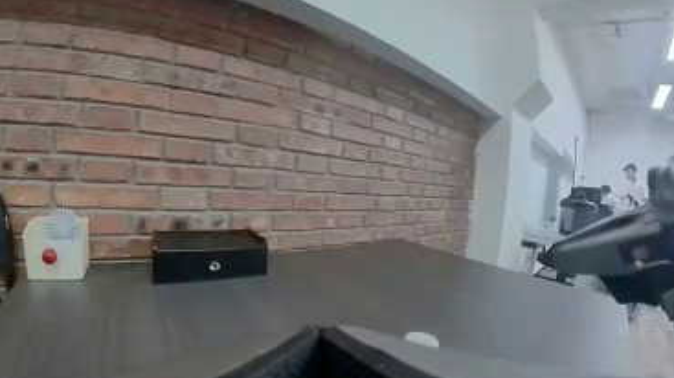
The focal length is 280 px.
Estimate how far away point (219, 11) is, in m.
0.630
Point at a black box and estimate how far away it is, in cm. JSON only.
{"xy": [208, 257], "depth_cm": 54.5}
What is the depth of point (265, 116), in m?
0.745
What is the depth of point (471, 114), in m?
1.436
